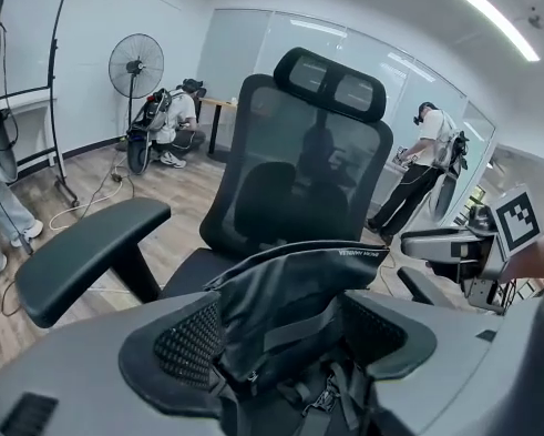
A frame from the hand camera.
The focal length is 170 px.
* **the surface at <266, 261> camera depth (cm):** 18.4
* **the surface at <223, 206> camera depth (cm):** 44.7
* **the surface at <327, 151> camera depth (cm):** 46.3
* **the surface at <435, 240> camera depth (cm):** 15.2
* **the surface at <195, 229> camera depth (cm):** 108.3
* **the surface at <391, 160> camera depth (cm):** 170.8
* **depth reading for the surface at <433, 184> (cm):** 117.9
